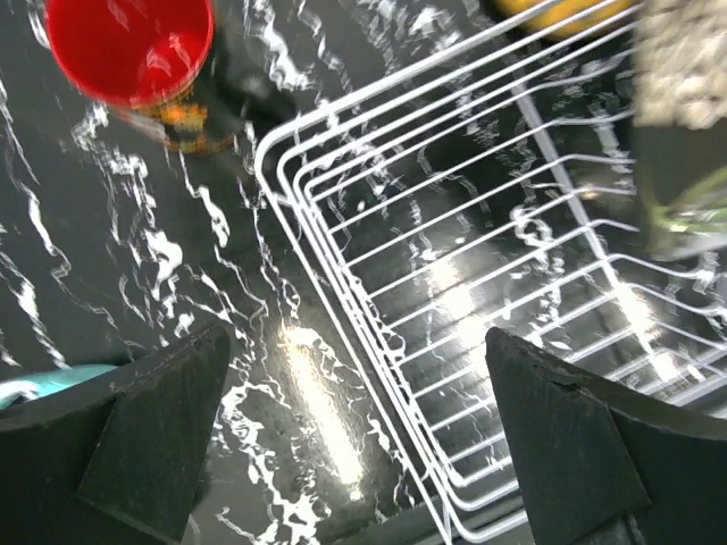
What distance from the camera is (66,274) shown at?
0.378 meters

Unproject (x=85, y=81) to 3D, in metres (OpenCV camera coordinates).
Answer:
(-0.178, -0.124, 0.278)

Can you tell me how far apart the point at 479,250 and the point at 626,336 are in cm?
15.0

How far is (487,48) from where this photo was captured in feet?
1.257

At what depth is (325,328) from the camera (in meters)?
0.381

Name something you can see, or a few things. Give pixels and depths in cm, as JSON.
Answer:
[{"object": "red mug", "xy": [131, 45], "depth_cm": 33.8}]

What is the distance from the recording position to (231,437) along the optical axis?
38.0cm

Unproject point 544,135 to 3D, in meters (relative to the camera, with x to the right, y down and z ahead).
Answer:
(0.157, -0.123, 0.384)

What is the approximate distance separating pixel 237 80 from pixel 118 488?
0.266 metres

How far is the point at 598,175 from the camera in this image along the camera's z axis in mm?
385

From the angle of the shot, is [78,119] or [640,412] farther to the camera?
[78,119]

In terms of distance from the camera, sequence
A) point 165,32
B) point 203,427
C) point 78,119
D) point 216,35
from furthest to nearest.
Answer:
1. point 78,119
2. point 165,32
3. point 216,35
4. point 203,427

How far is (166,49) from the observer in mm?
364

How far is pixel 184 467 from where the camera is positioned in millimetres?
109

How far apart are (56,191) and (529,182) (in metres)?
0.410

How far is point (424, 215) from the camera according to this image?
1.255ft

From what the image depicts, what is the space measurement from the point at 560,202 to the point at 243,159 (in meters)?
0.277

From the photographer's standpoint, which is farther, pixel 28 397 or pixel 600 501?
pixel 28 397
